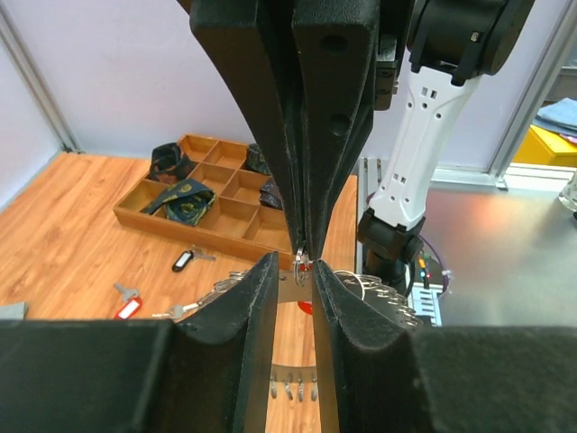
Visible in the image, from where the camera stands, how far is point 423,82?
0.371m

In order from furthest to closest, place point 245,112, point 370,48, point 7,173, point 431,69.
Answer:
point 7,173 > point 431,69 > point 245,112 > point 370,48

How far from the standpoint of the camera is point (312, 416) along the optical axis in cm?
44.3

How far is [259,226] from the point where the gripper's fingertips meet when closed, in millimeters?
510

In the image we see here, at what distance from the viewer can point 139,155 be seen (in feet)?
2.928

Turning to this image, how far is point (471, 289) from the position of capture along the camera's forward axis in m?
0.571

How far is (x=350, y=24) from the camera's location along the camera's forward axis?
0.296 feet

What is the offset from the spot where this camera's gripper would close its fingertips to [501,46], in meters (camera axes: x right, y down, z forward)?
(0.189, -0.175, 0.166)

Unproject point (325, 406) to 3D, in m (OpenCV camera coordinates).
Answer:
(0.008, 0.045, 0.084)

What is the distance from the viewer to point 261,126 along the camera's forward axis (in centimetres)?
13.3

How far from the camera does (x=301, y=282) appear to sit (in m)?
0.177

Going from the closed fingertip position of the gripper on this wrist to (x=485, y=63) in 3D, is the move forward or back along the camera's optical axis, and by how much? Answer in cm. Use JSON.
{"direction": "forward", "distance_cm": 17.7}

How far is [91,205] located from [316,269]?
0.727 metres

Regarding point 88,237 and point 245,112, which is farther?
point 88,237

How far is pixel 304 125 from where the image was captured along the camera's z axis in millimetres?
136

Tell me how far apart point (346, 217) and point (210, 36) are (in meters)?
0.601

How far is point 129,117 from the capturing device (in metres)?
0.815

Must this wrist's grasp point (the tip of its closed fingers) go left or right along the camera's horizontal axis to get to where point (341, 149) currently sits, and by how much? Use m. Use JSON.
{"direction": "right", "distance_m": 0.019}

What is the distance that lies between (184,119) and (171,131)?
0.051 meters

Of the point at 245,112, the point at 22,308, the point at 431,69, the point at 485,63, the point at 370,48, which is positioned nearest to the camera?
the point at 370,48

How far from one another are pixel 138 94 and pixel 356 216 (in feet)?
1.781

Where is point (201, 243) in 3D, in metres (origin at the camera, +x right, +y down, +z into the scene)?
(-0.164, 0.041, 0.623)

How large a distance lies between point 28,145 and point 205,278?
0.557m

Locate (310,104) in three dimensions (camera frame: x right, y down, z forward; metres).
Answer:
(0.006, -0.039, 0.120)

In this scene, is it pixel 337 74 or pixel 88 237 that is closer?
pixel 337 74

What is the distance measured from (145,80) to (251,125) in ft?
2.388

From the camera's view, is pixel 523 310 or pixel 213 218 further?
pixel 213 218
